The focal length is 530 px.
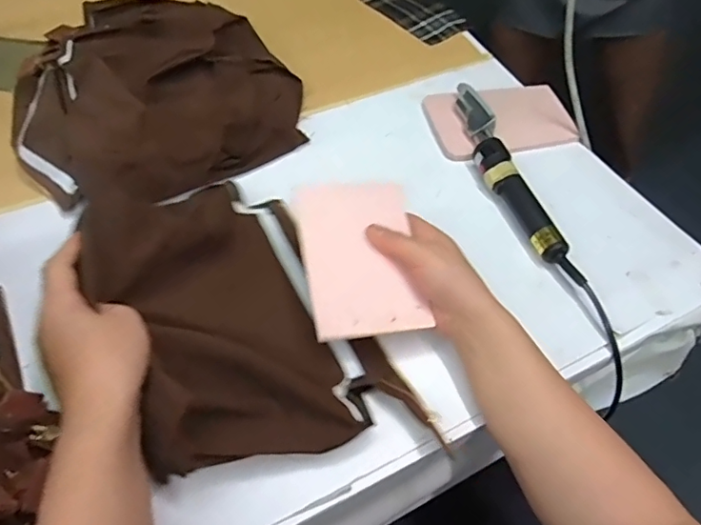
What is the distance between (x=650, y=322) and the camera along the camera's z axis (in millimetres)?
507

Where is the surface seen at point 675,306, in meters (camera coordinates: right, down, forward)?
(0.326, 0.044, 0.513)

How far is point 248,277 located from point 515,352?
25.1cm

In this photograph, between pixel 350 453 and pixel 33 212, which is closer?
pixel 350 453

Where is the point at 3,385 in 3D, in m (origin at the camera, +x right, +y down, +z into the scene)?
(-0.282, 0.100, 0.464)

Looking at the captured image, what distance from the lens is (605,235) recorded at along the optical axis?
557mm

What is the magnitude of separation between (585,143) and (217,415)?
0.529 m

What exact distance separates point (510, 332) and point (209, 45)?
0.494m

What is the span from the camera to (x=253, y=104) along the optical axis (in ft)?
2.003

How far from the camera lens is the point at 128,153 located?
21.35 inches

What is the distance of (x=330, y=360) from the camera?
463 millimetres

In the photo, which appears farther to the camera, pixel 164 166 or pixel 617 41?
pixel 617 41

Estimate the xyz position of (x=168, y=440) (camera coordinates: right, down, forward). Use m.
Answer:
(-0.122, 0.120, 0.377)

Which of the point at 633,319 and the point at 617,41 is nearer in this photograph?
the point at 633,319

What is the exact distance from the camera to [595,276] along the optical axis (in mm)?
517

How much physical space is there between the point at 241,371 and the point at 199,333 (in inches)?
1.86

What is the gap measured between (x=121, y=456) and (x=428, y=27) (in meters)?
0.702

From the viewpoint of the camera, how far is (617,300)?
51.2 cm

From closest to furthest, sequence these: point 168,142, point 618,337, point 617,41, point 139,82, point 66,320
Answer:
point 66,320 → point 618,337 → point 168,142 → point 139,82 → point 617,41

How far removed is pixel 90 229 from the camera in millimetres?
439

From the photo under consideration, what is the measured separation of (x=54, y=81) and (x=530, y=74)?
1000 millimetres

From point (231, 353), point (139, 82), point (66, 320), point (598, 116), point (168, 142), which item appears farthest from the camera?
point (598, 116)

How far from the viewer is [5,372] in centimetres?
47.7
